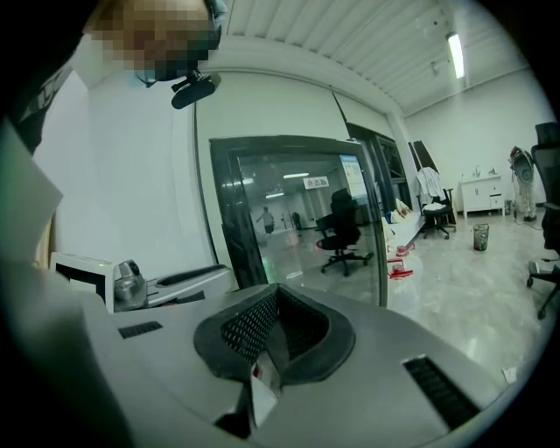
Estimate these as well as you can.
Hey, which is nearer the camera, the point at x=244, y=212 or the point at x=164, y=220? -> the point at x=244, y=212
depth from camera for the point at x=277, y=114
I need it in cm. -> 109.3 centimetres
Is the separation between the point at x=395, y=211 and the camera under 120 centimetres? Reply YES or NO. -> NO
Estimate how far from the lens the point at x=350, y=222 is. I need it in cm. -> 29.1 centimetres
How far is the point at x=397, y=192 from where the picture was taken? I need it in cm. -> 216.5 centimetres
